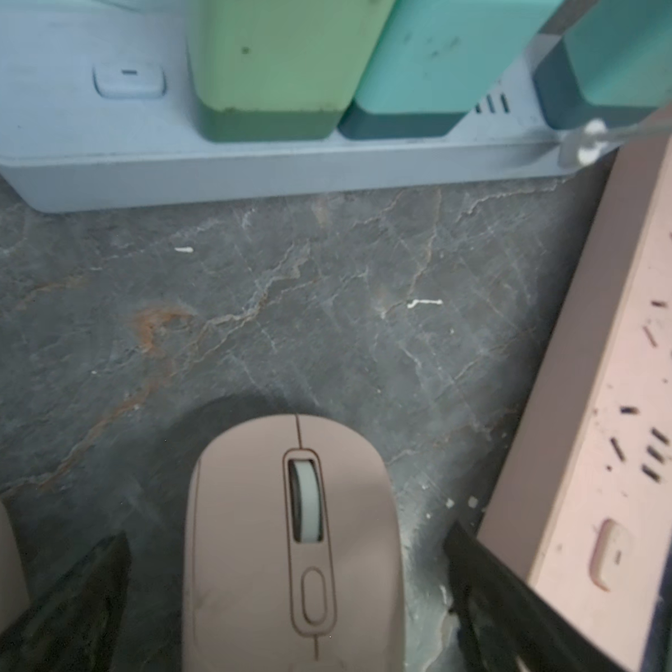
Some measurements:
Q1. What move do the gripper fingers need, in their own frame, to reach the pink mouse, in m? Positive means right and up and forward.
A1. (0.002, 0.006, -0.002)

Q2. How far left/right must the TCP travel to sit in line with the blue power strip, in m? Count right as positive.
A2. -0.003

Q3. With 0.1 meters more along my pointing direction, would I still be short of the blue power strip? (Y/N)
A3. N

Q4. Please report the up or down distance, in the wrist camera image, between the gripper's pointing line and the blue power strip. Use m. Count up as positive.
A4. 0.079

